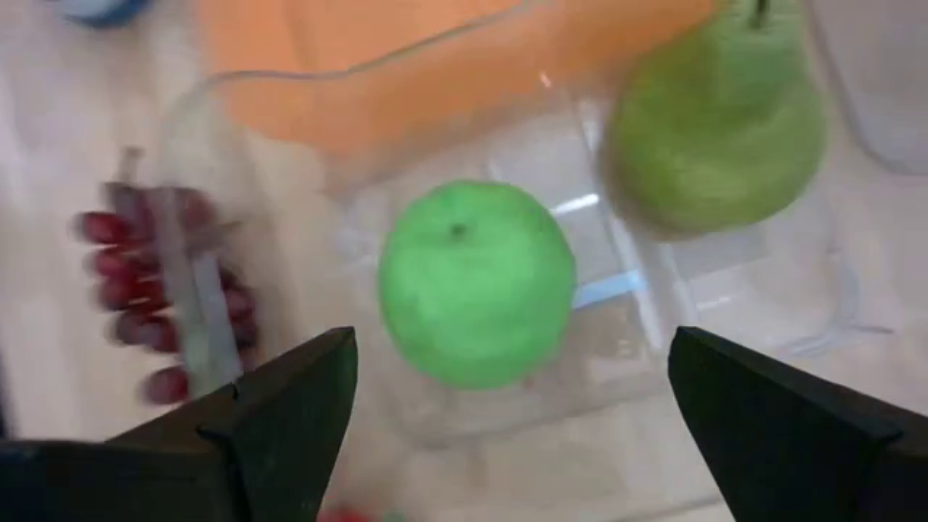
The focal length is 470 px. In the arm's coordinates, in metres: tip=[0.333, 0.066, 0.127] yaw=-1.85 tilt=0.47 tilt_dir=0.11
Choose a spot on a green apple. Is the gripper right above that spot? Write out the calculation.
Green apple: at (476, 283)
Going straight down, the gripper lands at: (527, 328)
Offset right in the picture ≈ -0.017 m
Offset up in the picture ≈ 0.015 m
Picture right, in the arm's axes = (cos(yaw), sin(yaw)) = (cos(-1.85), sin(-1.85)) = (-0.276, -0.961)
Picture up, in the arm's axes = (-sin(yaw), cos(yaw)) = (0.961, -0.276)
Move = offset right · picture right + offset up · picture up = -0.017 · (-0.276, -0.961) + 0.015 · (0.961, -0.276) = (0.019, 0.012) m
Goal = tip + move = (0.333, 0.066) + (0.019, 0.012) = (0.352, 0.078) m
Distance to move = √(0.019² + 0.012²) = 0.022 m
Lined up (within 0.02 m)? 0.022 ≥ 0.02, so no
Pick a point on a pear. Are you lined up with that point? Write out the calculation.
Pear: at (721, 129)
Going straight down, the gripper lands at: (527, 328)
Offset right in the picture ≈ 0.070 m
Offset up in the picture ≈ 0.072 m
Picture right, in the arm's axes = (cos(yaw), sin(yaw)) = (cos(-1.85), sin(-1.85)) = (-0.276, -0.961)
Picture up, in the arm's axes = (-sin(yaw), cos(yaw)) = (0.961, -0.276)
Move = offset right · picture right + offset up · picture up = 0.070 · (-0.276, -0.961) + 0.072 · (0.961, -0.276) = (0.050, -0.087) m
Goal = tip + move = (0.333, 0.066) + (0.050, -0.087) = (0.383, -0.021) m
Distance to move = √(0.050² + (-0.087)²) = 0.100 m
Lined up (within 0.02 m)? 0.100 ≥ 0.02, so no
